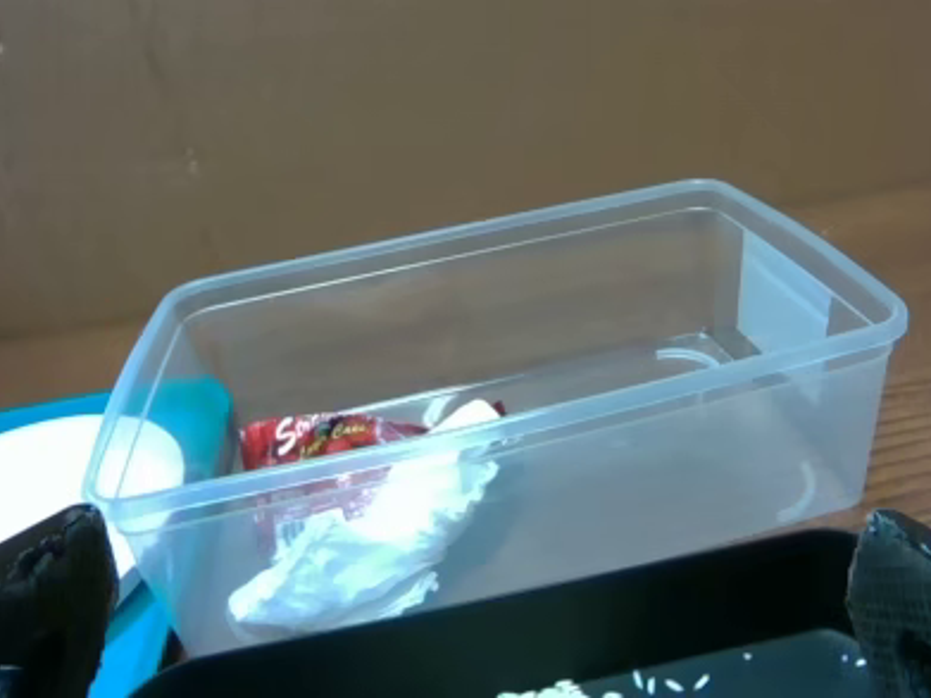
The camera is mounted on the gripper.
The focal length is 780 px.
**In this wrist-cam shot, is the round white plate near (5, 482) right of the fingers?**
no

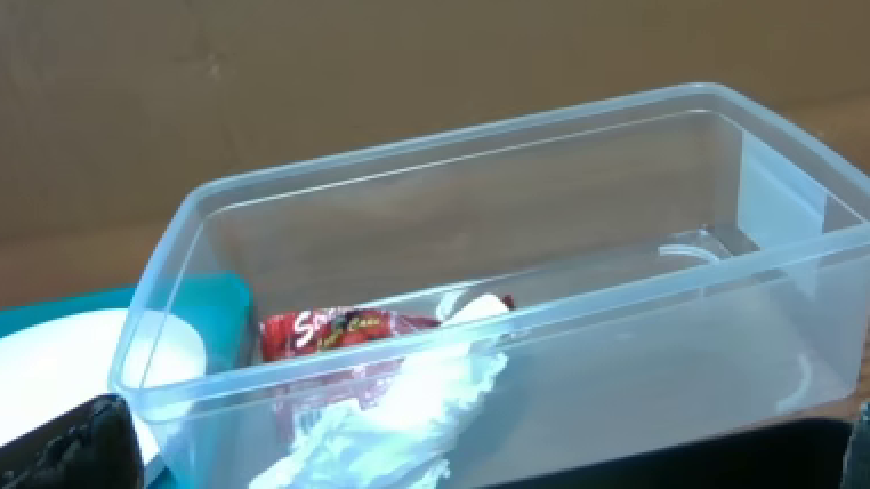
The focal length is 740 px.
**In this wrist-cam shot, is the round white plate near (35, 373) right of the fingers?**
no

